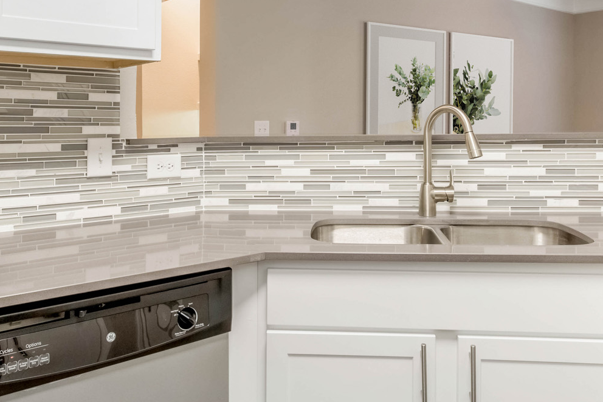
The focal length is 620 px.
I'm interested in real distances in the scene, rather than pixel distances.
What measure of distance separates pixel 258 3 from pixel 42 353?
2831 mm

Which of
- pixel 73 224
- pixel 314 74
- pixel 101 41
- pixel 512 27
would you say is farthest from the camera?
pixel 512 27

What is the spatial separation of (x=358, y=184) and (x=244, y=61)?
170cm

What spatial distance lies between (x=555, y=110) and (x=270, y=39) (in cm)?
352

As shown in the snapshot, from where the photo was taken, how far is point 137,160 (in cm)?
194

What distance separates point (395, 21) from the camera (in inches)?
171

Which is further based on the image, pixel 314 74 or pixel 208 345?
pixel 314 74

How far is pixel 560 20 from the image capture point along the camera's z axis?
600cm

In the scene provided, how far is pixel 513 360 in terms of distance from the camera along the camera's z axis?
4.89 ft

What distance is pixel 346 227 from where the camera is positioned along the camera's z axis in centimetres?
195

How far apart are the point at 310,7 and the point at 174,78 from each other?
44.1 inches

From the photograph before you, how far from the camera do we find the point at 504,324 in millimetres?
1476

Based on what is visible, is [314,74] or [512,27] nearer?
[314,74]

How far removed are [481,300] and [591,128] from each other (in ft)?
17.6

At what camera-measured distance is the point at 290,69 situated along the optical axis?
3759mm

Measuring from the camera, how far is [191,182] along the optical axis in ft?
6.77

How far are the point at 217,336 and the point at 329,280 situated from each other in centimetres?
29

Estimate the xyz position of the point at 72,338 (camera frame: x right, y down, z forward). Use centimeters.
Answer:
(-43, 25, 118)

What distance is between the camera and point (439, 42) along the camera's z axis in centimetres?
466

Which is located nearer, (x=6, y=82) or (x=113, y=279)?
(x=113, y=279)

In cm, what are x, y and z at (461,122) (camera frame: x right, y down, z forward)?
(48, -24, 189)

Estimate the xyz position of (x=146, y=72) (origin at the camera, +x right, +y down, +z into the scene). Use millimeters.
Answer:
(-1052, -874, 4125)

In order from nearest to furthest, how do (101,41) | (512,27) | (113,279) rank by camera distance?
(113,279) < (101,41) < (512,27)
